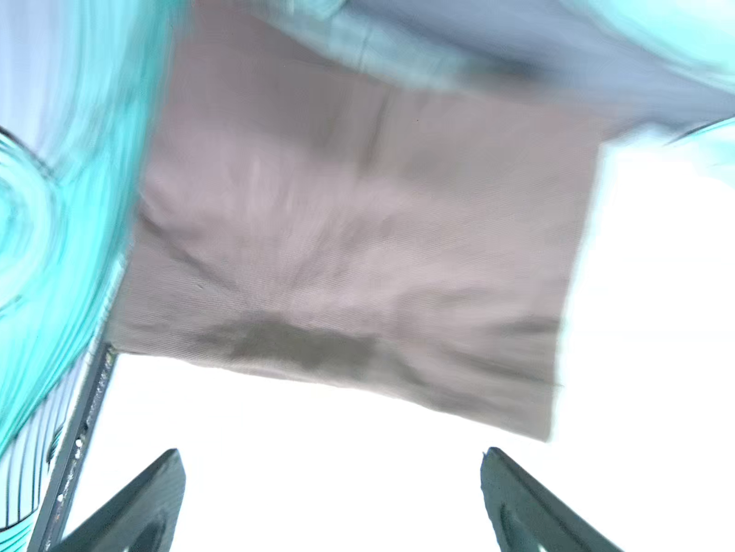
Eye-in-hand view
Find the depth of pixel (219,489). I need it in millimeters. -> About 239 millimeters.
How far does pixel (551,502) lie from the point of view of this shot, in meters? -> 0.074 meters or so.
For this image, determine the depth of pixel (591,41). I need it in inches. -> I'd say 10.4 inches.
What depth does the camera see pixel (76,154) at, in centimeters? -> About 20.3 centimeters.
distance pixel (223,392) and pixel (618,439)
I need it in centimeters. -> About 34.5 centimeters.
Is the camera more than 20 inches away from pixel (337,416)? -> No
